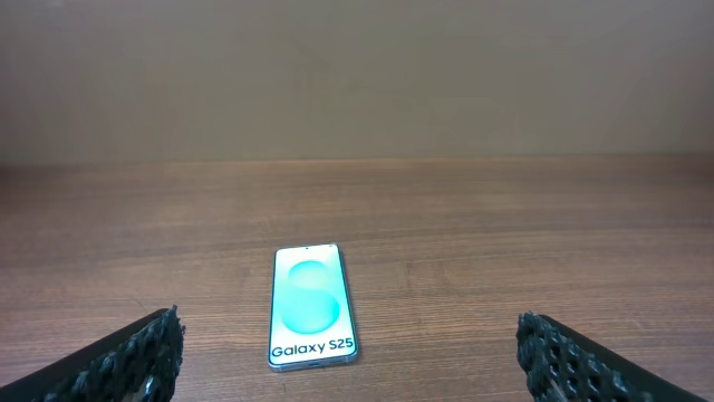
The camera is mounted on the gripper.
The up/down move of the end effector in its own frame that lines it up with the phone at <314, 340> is 6.0 inches down.
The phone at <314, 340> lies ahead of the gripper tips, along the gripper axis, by 5.5 inches.
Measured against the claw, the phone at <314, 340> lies left.
